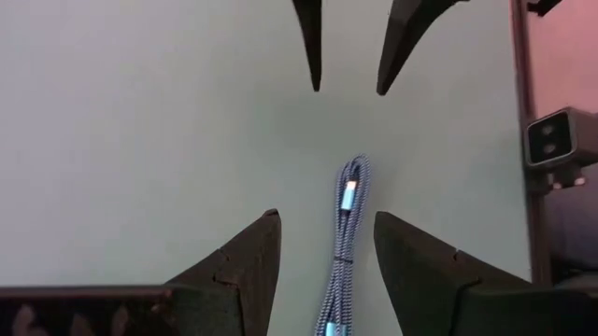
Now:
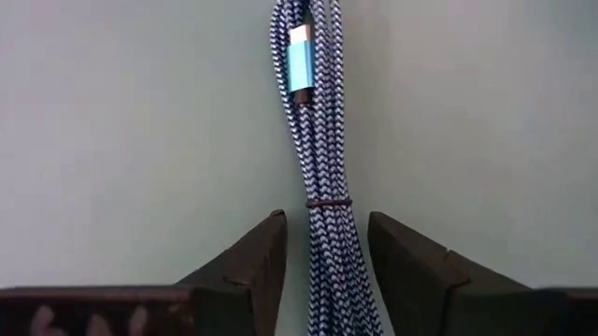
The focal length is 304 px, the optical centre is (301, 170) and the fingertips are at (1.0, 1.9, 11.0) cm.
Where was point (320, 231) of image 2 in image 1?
[336, 274]
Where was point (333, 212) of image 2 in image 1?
[344, 265]
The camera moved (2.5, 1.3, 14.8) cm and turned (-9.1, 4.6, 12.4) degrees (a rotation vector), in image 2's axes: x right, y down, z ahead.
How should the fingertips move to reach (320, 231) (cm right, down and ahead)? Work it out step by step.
Same point in image 1: (336, 274)
Lens distortion: too large to triangulate
Depth by eye ~ 9.7 cm
Right of the camera = (x - centre x) * depth / focal length = (320 - 301) * 9.7 / 304 = 0.6 cm
Down from the camera = (y - centre y) * depth / focal length = (231 - 170) * 9.7 / 304 = 1.9 cm
Offset = (right, down, depth) - fingertips = (0.6, 1.9, 9.7) - (1.0, 1.9, 11.0) = (-0.4, 0.0, -1.3) cm
Between the fingers? yes
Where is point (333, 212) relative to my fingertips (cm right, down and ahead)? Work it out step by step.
Same point in image 1: (344, 265)
Lens distortion: too large to triangulate
Depth by eye ~ 9.8 cm
Right of the camera = (x - centre x) * depth / focal length = (333 - 301) * 9.8 / 304 = 1.0 cm
Down from the camera = (y - centre y) * depth / focal length = (212 - 170) * 9.8 / 304 = 1.4 cm
Offset = (right, down, depth) - fingertips = (1.0, 1.4, 9.8) - (1.0, 1.9, 11.0) = (0.0, -0.5, -1.2) cm
Between the fingers? yes
